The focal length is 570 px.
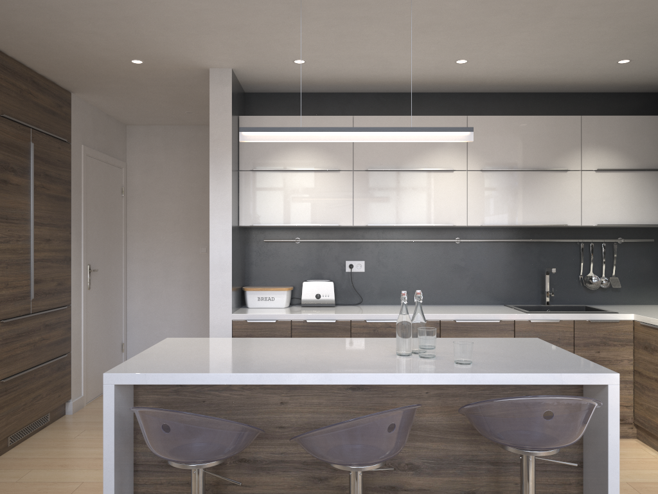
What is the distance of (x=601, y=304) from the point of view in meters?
4.43

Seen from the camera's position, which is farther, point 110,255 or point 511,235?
point 110,255

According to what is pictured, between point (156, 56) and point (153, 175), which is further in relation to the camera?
point (153, 175)

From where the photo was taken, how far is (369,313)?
3.86m

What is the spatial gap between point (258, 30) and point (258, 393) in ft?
6.58

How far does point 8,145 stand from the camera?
11.7 feet

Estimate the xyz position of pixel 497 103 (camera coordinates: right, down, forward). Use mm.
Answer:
(1305, -1110, 4426)

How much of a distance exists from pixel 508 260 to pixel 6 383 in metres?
3.59

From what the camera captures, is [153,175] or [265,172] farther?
[153,175]

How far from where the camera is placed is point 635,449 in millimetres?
3662

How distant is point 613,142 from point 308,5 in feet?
8.34

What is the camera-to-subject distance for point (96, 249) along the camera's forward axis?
16.0 feet

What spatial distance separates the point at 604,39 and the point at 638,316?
178cm

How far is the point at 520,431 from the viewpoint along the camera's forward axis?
1823mm

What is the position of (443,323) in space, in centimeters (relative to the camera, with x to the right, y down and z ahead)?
(77, 52, 383)

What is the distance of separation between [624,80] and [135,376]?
152 inches

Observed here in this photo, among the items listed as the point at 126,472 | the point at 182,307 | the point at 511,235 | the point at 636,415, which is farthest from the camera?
the point at 182,307

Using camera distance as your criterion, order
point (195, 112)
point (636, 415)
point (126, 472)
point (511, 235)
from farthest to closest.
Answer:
1. point (195, 112)
2. point (511, 235)
3. point (636, 415)
4. point (126, 472)

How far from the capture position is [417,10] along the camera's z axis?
2895 mm

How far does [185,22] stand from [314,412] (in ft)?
7.03

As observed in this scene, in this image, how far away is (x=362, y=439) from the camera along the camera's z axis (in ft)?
5.89

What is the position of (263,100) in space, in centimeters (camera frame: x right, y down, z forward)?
(-51, -114, 443)

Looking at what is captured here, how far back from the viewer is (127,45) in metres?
3.41
